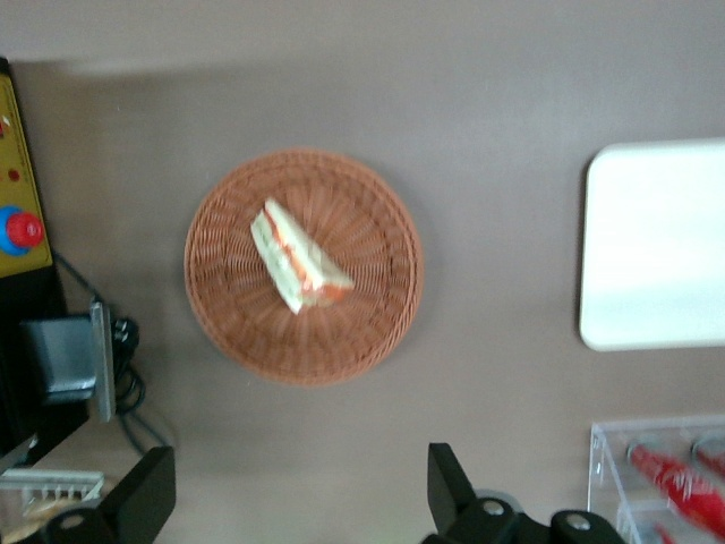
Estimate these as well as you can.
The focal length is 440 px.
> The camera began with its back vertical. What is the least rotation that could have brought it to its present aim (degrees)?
80°
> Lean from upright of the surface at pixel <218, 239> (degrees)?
39°
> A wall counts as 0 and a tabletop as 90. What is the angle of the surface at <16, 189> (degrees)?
1°
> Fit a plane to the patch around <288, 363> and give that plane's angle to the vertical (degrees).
38°
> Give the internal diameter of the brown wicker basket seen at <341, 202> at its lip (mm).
277 mm
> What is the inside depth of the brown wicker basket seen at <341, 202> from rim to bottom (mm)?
42 mm
